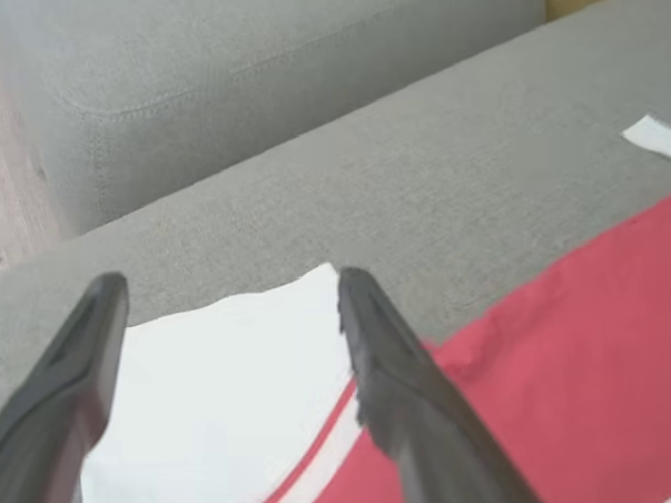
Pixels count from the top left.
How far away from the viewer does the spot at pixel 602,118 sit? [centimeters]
It's about 35.0 centimeters away.
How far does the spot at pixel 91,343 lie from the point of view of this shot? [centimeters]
Roughly 8.2 centimeters from the viewpoint.
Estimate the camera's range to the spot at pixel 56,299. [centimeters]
About 27.4 centimeters from the camera.
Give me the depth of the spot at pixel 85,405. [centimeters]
It's about 7.5 centimeters away.
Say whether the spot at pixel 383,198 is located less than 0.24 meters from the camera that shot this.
No
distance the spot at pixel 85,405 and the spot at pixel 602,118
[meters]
Close to 0.350 meters.
